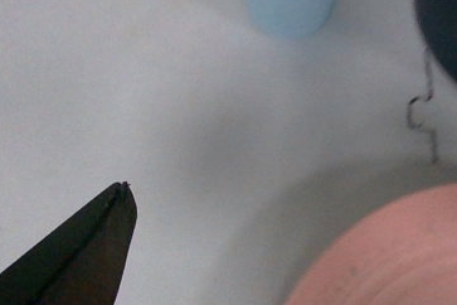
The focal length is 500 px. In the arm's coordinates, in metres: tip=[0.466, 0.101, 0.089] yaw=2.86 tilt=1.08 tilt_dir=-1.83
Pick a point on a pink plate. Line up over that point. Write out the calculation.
Pink plate: at (447, 289)
Spot straight below the gripper: (305, 298)
Error right in the picture: about 0.070 m
Error up in the picture: about 0.009 m
Picture right, in the arm's axes = (cos(yaw), sin(yaw)) = (cos(2.86), sin(2.86)) = (-0.961, 0.278)
Picture up, in the arm's axes = (-sin(yaw), cos(yaw)) = (-0.278, -0.961)
Move = error right * picture right + error up * picture up = 0.070 * (-0.961, 0.278) + 0.009 * (-0.278, -0.961) = (-0.070, 0.011) m
Goal = tip + move = (0.466, 0.101) + (-0.070, 0.011) = (0.396, 0.112) m
Distance to move = sqrt((-0.070)^2 + 0.011^2) = 0.071 m
Lined up already (within 0.02 m)? 0.071 >= 0.02, so no
